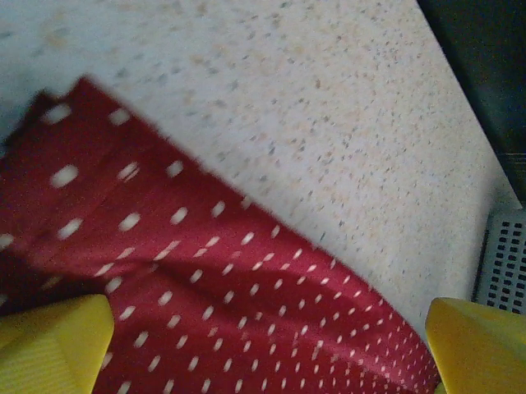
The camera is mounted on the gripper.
| the dotted cloth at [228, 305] distance from fingertips | 36 millimetres |
